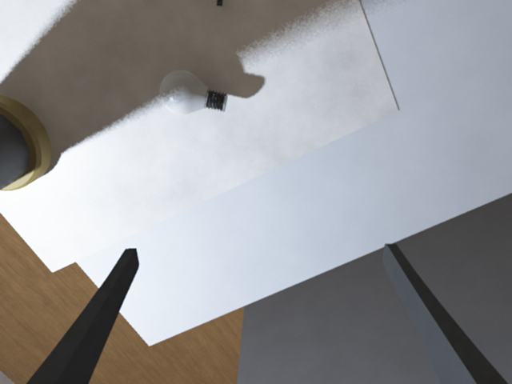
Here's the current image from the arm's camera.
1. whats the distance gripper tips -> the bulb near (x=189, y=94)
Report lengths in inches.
7.8
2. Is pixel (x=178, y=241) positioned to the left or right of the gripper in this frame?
left
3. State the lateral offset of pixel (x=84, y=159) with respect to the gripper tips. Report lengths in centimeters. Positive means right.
-17.0
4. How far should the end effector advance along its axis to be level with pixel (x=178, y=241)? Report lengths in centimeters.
21.8
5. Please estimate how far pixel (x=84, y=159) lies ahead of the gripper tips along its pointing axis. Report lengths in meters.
0.223
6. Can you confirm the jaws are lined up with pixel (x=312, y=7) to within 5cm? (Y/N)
N
